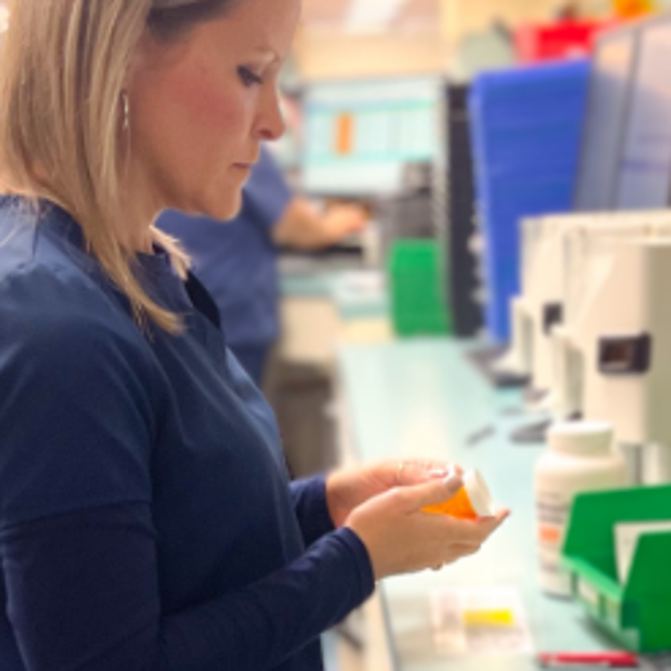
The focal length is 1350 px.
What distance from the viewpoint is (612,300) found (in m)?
1.43

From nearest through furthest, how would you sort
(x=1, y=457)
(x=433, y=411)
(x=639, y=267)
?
(x=1, y=457) → (x=639, y=267) → (x=433, y=411)

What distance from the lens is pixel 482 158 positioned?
2.69 meters

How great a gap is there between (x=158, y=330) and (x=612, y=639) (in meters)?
0.60

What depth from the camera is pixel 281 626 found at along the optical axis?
81cm

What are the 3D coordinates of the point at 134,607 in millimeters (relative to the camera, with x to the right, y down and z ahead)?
(-112, 152, 750)

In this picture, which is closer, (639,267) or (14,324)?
(14,324)

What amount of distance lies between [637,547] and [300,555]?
0.36 meters

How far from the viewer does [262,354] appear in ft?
12.1

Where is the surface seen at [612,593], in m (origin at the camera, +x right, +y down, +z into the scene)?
(0.24, 0.23, 1.16)

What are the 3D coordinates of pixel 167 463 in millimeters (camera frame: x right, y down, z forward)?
(-100, 77, 808)

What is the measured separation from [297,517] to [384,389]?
58.7 inches

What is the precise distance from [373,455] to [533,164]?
94 cm

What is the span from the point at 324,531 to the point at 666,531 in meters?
0.30

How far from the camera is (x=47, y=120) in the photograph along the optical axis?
0.84 metres

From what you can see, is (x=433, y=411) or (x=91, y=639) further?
(x=433, y=411)

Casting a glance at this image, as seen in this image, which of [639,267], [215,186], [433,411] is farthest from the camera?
[433,411]

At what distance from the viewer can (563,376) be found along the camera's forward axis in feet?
5.46

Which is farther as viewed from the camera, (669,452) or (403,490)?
(669,452)

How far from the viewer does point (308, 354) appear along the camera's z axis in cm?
429

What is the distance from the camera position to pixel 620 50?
7.85 feet

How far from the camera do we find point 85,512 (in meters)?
0.73

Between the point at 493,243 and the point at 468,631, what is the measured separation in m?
1.57
